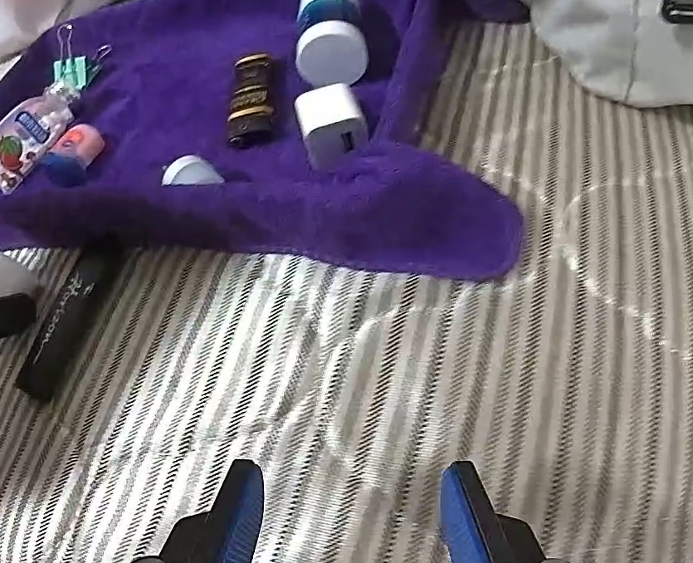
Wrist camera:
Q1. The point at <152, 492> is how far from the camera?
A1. Approximately 162 mm.

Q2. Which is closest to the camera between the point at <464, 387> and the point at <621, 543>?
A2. The point at <621, 543>.

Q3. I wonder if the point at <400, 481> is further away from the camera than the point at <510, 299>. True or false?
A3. False.

